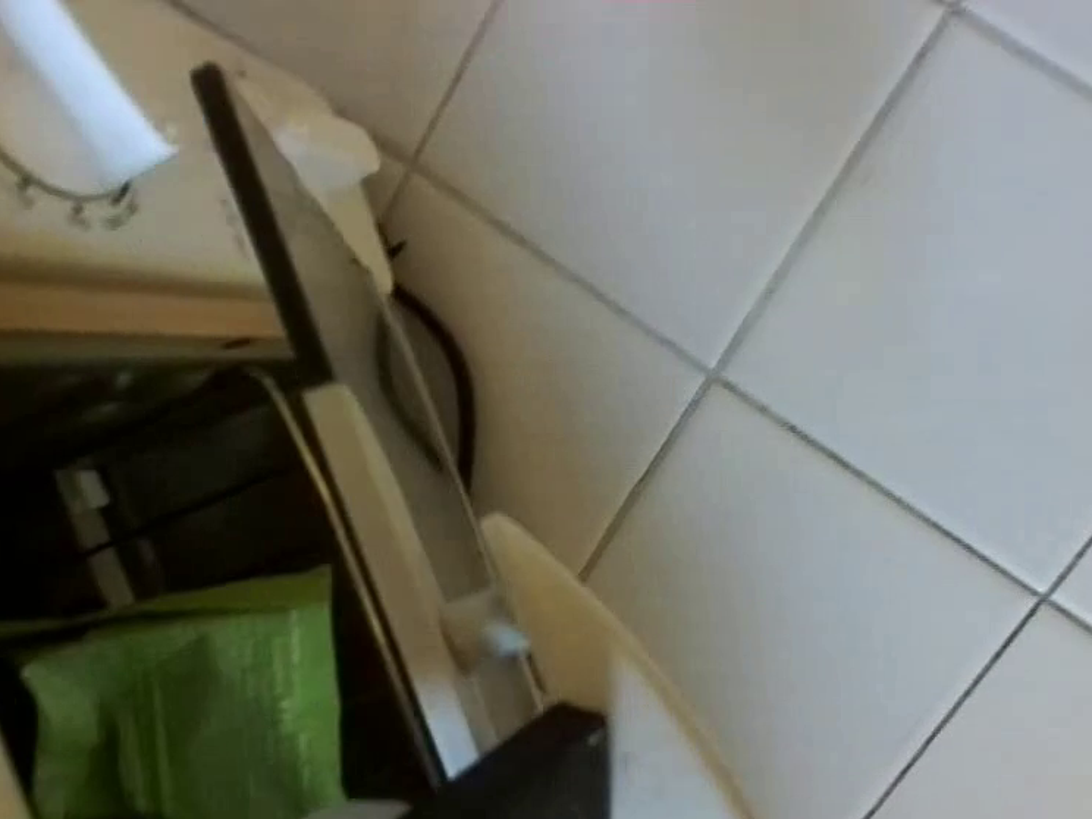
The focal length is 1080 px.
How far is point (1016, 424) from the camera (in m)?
0.290
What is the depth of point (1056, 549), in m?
0.292
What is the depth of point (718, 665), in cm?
32.2
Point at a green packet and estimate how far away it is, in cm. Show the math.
Location: (185, 706)
Edges: (30, 754), (341, 700)
Apparent size = sqrt((341 - 30)**2 + (754 - 700)**2) = 316 px
True size ~ 7.6 cm
Depth = focal length * true size / apparent size = 1080 * 7.6 / 316 = 26.0 cm
